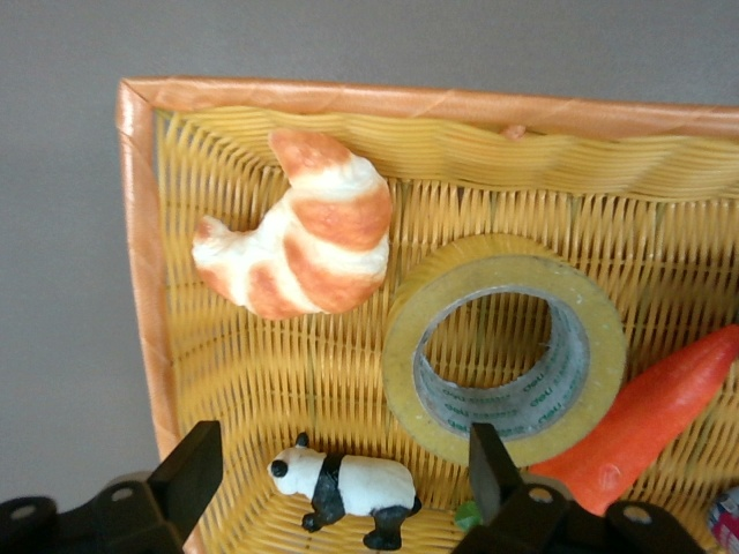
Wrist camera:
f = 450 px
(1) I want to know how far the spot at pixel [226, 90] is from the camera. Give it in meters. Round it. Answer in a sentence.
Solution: The z-distance from the camera to the spot at pixel [226, 90] is 0.18 meters.
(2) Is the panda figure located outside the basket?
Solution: No, the panda figure is inside the basket.
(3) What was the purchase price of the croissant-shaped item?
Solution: The price of the croissant-shaped item cannot be determined from the photo.
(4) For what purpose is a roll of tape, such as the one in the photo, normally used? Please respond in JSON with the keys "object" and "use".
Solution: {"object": "roll of tape", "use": "sealing packages and sticking things together"}
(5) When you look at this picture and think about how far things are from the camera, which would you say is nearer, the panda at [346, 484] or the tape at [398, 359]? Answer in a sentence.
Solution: In the comparison between the panda at [346, 484] and the tape at [398, 359], the closer to the camera is the tape.
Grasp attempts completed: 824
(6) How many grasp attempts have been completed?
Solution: 824 grasp attempts
